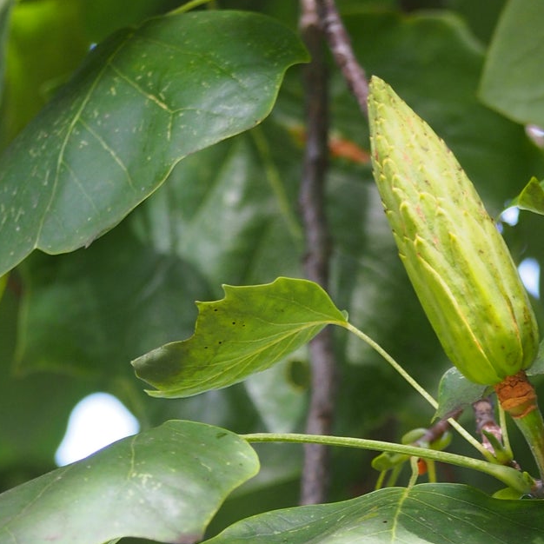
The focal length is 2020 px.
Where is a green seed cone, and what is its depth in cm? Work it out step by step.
Position in the image: (450, 245)
Edge pixels: (373, 81), (510, 375)
Span in pixels = √((510 - 373)² + (375 - 81)²) = 324 px
True span ≈ 6.2 cm
Distance = focal length · true span / span in pixels = 2020 · 6.2 / 324 = 38.7 cm
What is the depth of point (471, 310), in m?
0.39
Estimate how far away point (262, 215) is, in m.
0.59
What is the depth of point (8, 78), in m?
0.55
